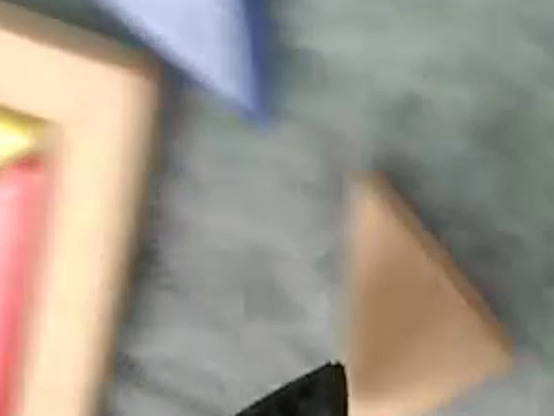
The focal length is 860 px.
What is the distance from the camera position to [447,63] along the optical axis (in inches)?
4.35

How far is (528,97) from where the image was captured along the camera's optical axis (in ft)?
0.362

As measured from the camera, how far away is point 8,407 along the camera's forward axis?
132 millimetres

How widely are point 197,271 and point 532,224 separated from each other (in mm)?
49

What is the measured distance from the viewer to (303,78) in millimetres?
114

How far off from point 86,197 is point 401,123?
0.042 metres

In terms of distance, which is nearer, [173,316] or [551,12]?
[551,12]

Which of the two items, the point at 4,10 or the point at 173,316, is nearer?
the point at 4,10

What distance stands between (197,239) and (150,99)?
0.025 metres

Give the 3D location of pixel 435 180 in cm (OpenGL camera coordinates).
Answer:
(2.2, 0.4, -11.7)

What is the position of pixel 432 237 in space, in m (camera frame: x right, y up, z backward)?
(0.022, -0.004, -0.120)

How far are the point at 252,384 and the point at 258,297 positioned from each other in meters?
0.016

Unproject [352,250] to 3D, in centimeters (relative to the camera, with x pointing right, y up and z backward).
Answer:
(1.1, -0.6, -12.0)

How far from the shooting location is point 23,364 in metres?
0.128

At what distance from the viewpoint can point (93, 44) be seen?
4.39 inches

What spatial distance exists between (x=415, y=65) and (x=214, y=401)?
0.062 metres

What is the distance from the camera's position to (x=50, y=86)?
110mm

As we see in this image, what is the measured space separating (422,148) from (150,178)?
0.038 metres

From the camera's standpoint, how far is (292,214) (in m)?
0.122

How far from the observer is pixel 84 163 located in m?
0.114
